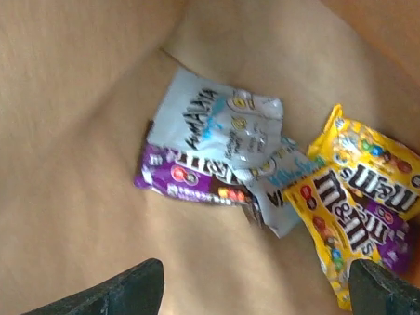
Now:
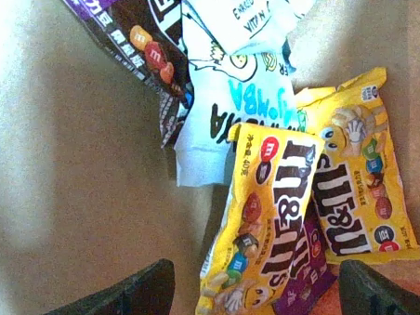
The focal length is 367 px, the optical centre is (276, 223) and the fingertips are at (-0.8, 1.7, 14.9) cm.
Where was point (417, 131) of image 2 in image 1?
[384, 114]
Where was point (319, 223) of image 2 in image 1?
[377, 203]
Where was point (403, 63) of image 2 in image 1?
[341, 93]
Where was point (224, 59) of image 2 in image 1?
[258, 172]
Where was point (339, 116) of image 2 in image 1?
[335, 145]
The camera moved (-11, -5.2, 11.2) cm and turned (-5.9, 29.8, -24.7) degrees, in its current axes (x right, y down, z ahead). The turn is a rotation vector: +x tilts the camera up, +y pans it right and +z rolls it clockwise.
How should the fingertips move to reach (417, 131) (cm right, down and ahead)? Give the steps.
Same point in image 1: (384, 114)
Lens distortion: small
With the camera's turn undone = (384, 114) rotated by (5.9, -29.8, 24.7) degrees = (239, 92)
Parallax in x = 239 - 417 = -178 px
Pixels from centre = 239 - 276 = -37 px
Depth = (focal length · move right - pixels from centre · move ahead) / parallax = (367 · (-11) - (-37) · 11.2) / (-178) = (-4037 - (-414.4)) / (-178) = -3622.6 / (-178) = 20.4 cm
Right of the camera = (x - centre x) · depth / focal length = (417 - 276) · 20.4 / 367 = 7.8 cm
Down from the camera = (y - centre y) · depth / focal length = (131 - 223) · 20.4 / 367 = -5.1 cm
From the fingertips = (right, down, depth) - fingertips = (7.8, -5.1, 20.4) - (-0.8, 1.7, 14.9) = (8.6, -6.8, 5.5) cm
Would the fingertips close on that exact spot? no
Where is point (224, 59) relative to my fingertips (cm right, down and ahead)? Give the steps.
Same point in image 1: (258, 172)
Lens distortion: small
With the camera's turn undone = (258, 172) rotated by (5.9, -29.8, 24.7) degrees = (85, 72)
Parallax in x = 85 - 224 = -139 px
Pixels from centre = 85 - 276 = -191 px
Depth = (focal length · move right - pixels from centre · move ahead) / parallax = (367 · (-11) - (-191) · 11.2) / (-139) = (-4037 - (-2139.2)) / (-139) = -1897.8 / (-139) = 13.7 cm
Right of the camera = (x - centre x) · depth / focal length = (224 - 276) · 13.7 / 367 = -1.9 cm
Down from the camera = (y - centre y) · depth / focal length = (59 - 223) · 13.7 / 367 = -6.1 cm
From the fingertips = (right, down, depth) - fingertips = (-1.9, -6.1, 13.7) - (-0.8, 1.7, 14.9) = (-1.1, -7.8, -1.2) cm
Would the fingertips close on that exact spot? no
